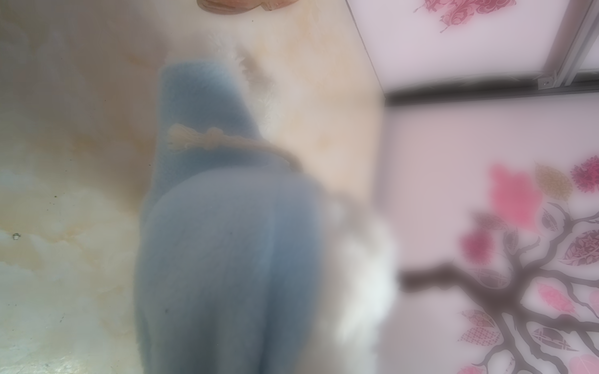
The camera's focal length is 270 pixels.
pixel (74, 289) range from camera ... 0.194 meters
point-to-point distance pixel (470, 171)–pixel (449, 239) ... 0.182 meters
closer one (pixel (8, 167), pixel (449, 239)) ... pixel (8, 167)
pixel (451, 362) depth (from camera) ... 0.624 meters
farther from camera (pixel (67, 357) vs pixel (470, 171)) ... pixel (470, 171)
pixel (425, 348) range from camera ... 0.658 meters
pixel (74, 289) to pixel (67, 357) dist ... 0.044 meters
